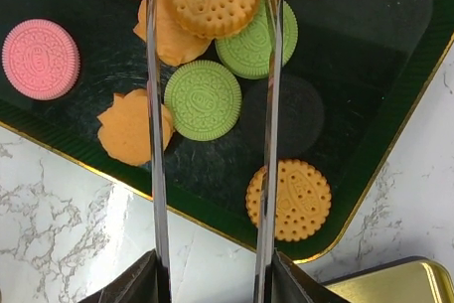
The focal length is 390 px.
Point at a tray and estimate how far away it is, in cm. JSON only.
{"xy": [376, 39], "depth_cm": 21.3}
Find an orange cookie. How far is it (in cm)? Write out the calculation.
Location: (215, 1)
Opposite edges: (172, 3), (257, 3)
Span in pixels = 257 − 172 = 85 px
Real span ≈ 4.3 cm
Distance = focal length × real span ÷ span in pixels = 390 × 4.3 ÷ 85 = 19.7 cm
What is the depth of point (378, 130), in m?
0.215
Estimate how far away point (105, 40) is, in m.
0.224
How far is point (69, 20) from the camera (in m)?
0.224
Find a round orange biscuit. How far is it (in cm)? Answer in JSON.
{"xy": [124, 132], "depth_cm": 21.6}
